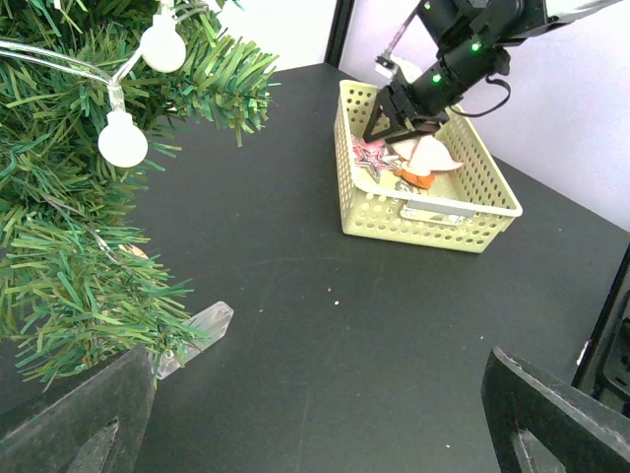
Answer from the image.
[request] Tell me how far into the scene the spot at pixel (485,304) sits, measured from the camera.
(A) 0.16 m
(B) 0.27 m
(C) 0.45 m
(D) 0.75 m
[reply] C
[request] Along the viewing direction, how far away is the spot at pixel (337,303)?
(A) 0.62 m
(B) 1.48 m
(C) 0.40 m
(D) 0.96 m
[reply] C
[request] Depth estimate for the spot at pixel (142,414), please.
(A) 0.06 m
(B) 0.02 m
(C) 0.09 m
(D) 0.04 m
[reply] C
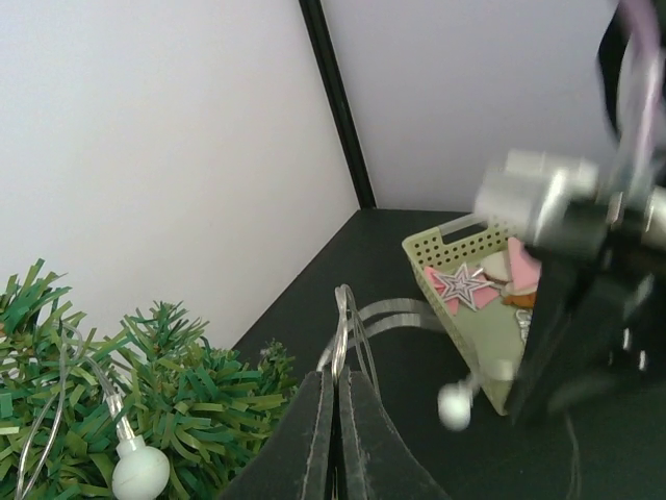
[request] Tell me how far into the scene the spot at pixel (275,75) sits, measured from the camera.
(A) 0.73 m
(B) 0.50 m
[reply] A
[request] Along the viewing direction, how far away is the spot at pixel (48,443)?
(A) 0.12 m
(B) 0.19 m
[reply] A
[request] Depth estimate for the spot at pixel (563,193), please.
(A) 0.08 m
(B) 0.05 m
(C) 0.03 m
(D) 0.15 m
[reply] D
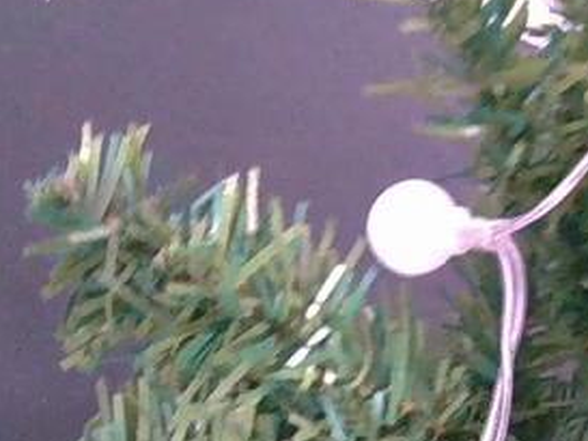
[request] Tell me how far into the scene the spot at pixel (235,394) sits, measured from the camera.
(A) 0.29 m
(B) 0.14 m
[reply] B
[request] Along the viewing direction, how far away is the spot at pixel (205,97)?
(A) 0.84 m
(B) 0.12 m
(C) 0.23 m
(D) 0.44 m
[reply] D
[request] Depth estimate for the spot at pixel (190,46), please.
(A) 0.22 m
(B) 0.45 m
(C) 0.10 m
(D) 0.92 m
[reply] B
